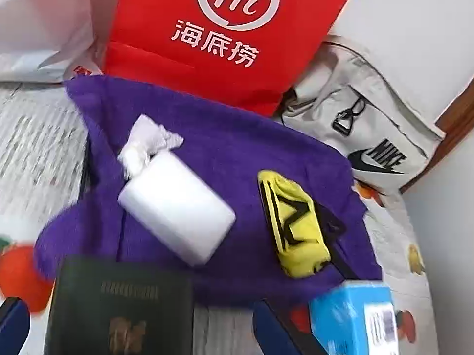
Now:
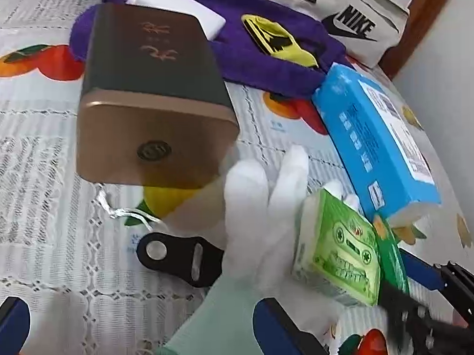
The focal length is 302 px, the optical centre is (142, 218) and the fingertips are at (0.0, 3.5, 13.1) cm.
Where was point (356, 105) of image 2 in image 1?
[349, 344]
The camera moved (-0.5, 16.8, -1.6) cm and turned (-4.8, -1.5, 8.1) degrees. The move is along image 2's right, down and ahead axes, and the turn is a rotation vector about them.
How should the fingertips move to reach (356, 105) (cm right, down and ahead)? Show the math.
Match in image 1: (349, 344)
Lens distortion: too large to triangulate
Estimated depth ≈ 21.0 cm
Right of the camera ≈ 19.6 cm
Down from the camera ≈ -10.3 cm
From the fingertips = (right, down, depth) − fingertips = (19.6, -10.3, 21.0) − (0.0, 3.5, 13.1) = (19.6, -13.8, 7.9) cm
Is that point where the fingertips would close? no
